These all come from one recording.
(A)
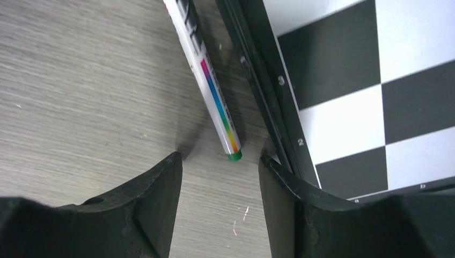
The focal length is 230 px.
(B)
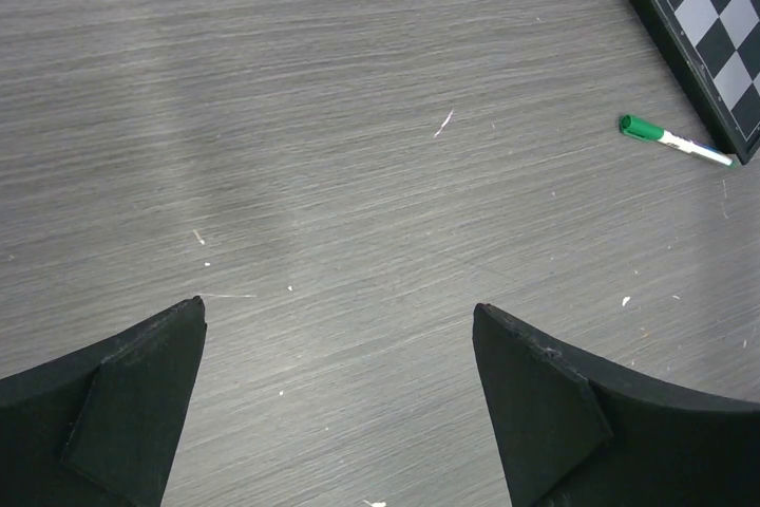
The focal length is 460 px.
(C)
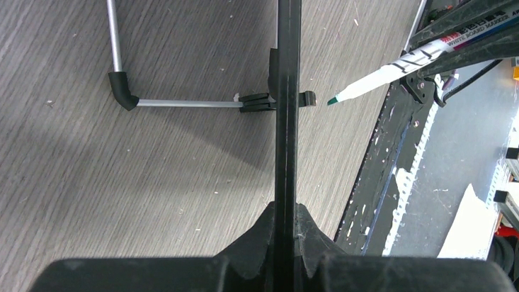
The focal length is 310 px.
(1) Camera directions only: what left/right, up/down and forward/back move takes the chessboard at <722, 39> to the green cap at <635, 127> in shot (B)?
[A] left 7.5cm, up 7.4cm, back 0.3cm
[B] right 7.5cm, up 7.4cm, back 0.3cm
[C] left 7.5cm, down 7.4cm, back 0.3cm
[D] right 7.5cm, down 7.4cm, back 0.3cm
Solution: C
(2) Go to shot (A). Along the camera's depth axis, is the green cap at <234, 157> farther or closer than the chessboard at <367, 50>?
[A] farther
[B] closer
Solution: A
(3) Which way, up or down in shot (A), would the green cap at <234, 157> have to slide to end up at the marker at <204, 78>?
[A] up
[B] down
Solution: A
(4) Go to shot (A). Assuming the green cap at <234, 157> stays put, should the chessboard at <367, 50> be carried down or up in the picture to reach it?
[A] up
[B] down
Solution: B
